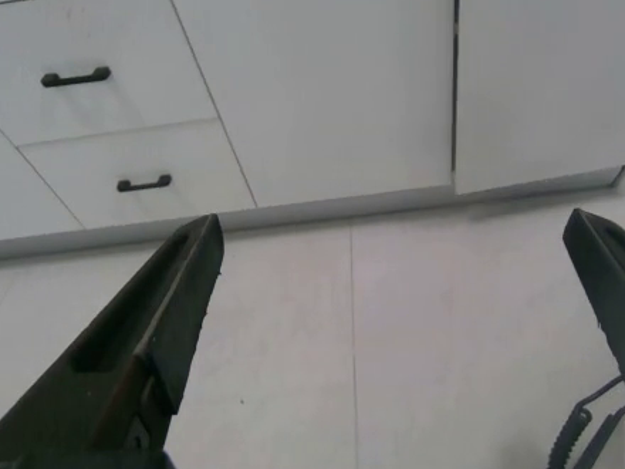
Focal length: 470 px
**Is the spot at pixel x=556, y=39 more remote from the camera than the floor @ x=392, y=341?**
no

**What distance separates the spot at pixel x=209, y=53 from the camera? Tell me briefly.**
It's roughly 721 millimetres from the lens.

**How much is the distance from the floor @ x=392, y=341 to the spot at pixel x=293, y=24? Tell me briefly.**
I get 533 millimetres.

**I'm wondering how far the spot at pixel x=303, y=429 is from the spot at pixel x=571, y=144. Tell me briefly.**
It comes to 693 millimetres.

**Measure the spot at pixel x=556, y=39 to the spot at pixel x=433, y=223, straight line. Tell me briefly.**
I'd say 419 millimetres.

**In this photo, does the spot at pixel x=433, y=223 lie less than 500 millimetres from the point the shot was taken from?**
no

